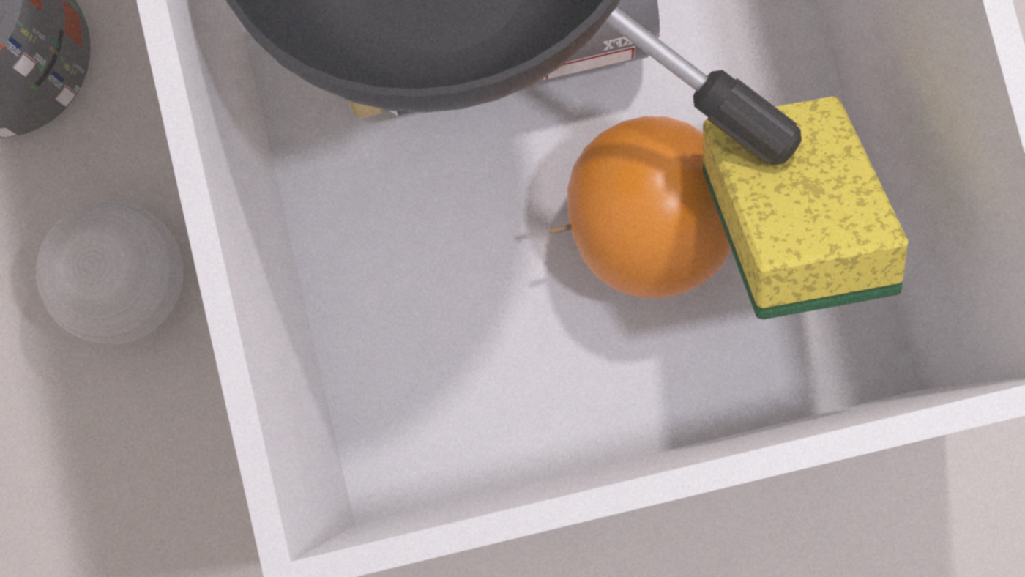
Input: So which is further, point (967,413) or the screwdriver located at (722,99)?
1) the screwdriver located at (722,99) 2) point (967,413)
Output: 1)
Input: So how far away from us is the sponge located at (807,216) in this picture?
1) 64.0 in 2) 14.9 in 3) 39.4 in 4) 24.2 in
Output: 4)
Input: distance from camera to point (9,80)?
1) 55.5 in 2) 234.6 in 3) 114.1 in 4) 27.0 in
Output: 4)
